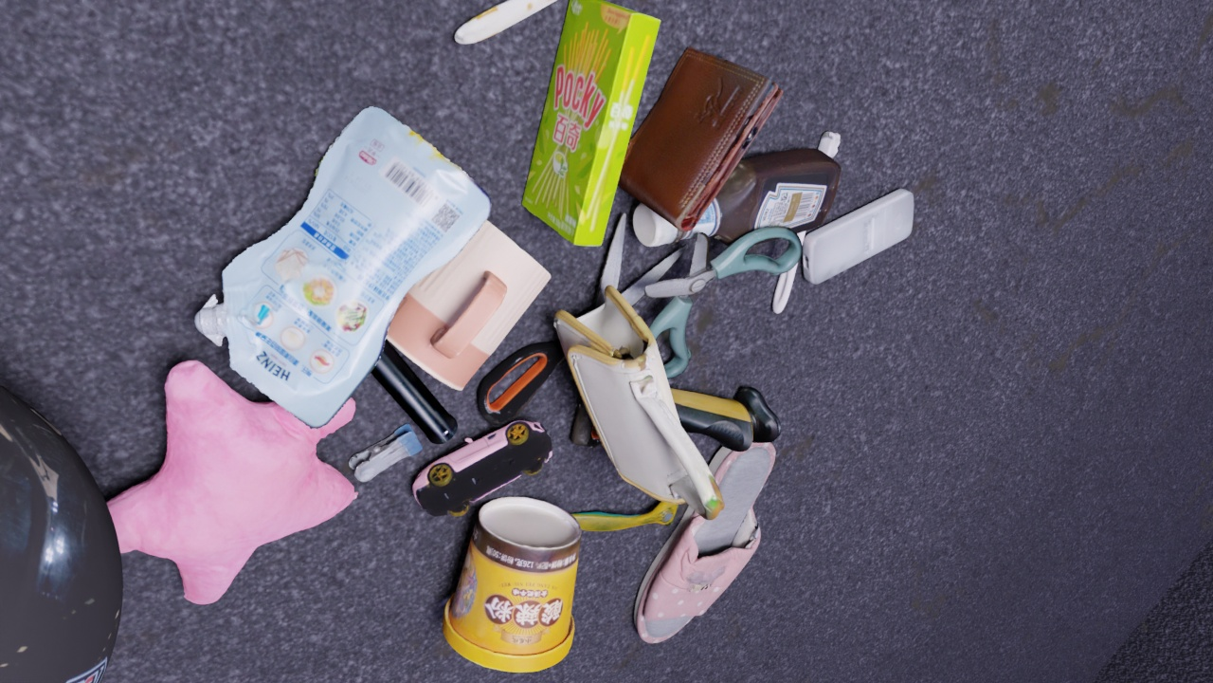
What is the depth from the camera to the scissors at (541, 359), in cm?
74.5
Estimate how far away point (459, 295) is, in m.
0.567
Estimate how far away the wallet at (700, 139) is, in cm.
65.0
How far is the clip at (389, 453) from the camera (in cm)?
68.9
